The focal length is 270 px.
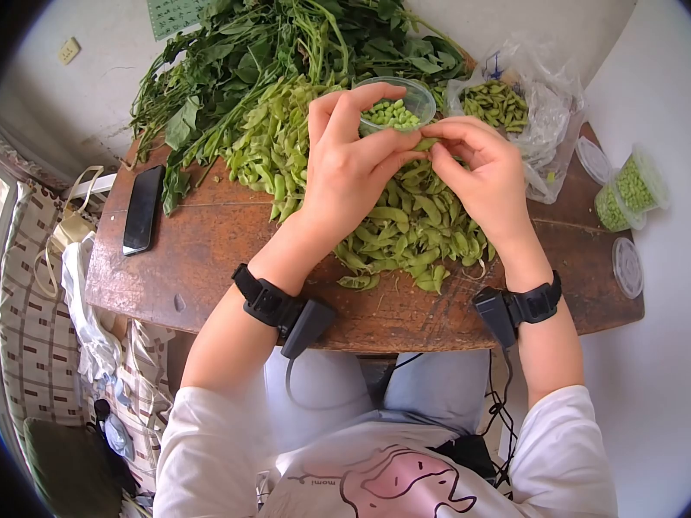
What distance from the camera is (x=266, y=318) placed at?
0.234 m

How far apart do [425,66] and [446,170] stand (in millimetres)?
271

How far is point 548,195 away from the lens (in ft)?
0.935

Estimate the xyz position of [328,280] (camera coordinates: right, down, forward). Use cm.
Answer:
(-1.9, 2.5, 30.3)

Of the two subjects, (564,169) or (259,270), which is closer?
(259,270)

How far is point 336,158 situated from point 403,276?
0.543 ft

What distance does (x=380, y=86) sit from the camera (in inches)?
6.52

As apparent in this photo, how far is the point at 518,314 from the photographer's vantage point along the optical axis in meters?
0.235

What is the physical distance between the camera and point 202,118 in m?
0.366

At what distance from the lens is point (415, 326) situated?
0.937 ft

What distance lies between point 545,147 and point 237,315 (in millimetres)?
500

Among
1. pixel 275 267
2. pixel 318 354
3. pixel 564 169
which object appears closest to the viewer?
pixel 275 267

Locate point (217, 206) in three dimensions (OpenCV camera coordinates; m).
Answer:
(-0.181, -0.073, 0.339)

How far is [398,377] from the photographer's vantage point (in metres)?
0.493

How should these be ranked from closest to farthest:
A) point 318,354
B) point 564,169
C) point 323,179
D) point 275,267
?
point 323,179
point 275,267
point 564,169
point 318,354

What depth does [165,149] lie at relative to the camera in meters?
0.397

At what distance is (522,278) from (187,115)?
1.730 ft

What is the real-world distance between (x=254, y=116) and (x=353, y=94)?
0.229m

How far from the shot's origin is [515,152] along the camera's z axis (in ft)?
0.575

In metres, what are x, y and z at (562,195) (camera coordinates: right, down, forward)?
(0.368, -0.109, 0.330)

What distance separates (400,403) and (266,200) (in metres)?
0.430

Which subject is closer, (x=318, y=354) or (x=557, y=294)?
(x=557, y=294)
